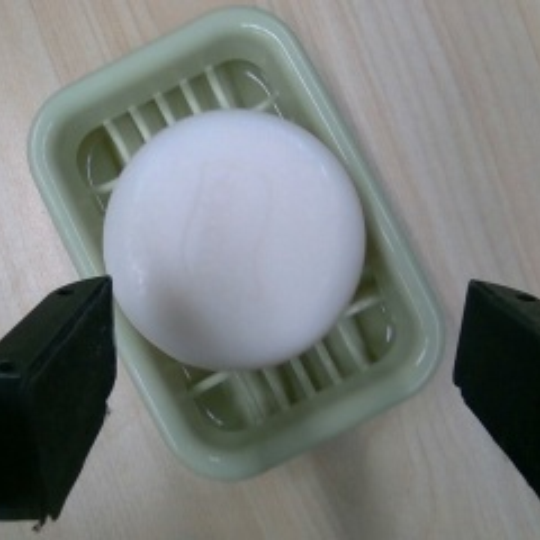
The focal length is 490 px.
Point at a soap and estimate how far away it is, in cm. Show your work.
Position in the image: (235, 237)
Edge pixels: (104, 239), (365, 239)
Span in pixels = 365 - 104 = 261 px
True span: about 6.2 cm
Depth = focal length * true span / span in pixels = 490 * 6.2 / 261 = 11.6 cm
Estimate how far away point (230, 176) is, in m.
0.112
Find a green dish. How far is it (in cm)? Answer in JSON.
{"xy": [408, 327], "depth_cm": 13.9}
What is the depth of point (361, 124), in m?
0.168
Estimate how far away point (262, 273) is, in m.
0.112
